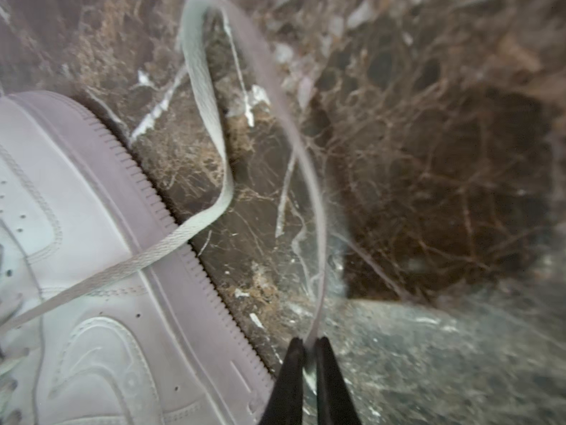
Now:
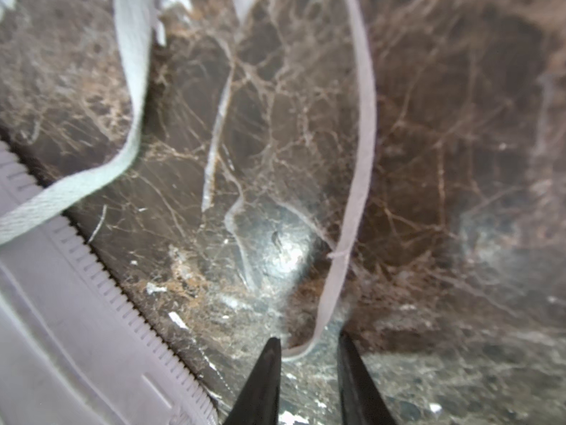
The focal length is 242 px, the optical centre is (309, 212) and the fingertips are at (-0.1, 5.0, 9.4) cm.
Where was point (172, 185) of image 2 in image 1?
[255, 217]
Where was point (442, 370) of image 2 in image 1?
[491, 394]
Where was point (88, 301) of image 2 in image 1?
[197, 298]
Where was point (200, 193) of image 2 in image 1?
[274, 224]
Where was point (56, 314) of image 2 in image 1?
[179, 307]
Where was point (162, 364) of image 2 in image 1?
[244, 355]
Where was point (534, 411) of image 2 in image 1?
out of view
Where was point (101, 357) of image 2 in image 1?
[204, 342]
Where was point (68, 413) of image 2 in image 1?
[185, 379]
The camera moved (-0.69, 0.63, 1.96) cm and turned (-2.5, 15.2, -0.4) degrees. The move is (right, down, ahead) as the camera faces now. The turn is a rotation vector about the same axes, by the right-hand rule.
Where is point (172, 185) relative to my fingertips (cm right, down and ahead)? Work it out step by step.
In image 1: (255, 217)
Lens distortion: small, but non-square pixels can throw off triangulation
Depth by eye ≈ 8.5 cm
Right of the camera = (x - centre x) * depth / focal length = (172 - 309) * 8.5 / 242 = -4.8 cm
Down from the camera = (y - centre y) * depth / focal length = (185 - 212) * 8.5 / 242 = -0.9 cm
From the fingertips = (right, down, depth) - fingertips = (-4.8, -0.9, 8.5) - (-0.1, 5.0, 9.4) = (-4.7, -5.9, -0.9) cm
Between the fingers? no
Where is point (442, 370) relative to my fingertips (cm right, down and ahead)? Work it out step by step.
In image 1: (491, 394)
Lens distortion: small
Without the rotation = (491, 394) rotated by (2.5, -15.2, 0.4) degrees = (401, 356)
Shift in x = 401 - 442 = -41 px
Pixels from centre = 401 - 309 = 92 px
Depth = (focal length * move right - pixels from centre * move ahead) / shift = (242 * (-0.69) - 92 * 1.96) / (-41) = (-166.98 - 180.32) / (-41) = -347.3 / (-41) = 8.5 cm
Right of the camera ≈ 4.7 cm
Down from the camera ≈ 5.2 cm
From the fingertips = (right, down, depth) - fingertips = (4.7, 5.2, 8.5) - (-0.1, 5.0, 9.4) = (4.8, 0.2, -0.9) cm
Between the fingers? maybe
